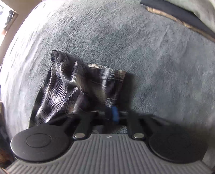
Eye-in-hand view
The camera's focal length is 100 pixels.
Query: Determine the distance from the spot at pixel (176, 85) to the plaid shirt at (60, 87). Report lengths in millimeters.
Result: 191 mm
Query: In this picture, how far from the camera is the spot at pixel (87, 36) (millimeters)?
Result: 200 mm
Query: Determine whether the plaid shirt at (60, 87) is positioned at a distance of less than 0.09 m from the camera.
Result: no
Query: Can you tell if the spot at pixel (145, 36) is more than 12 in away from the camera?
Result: no
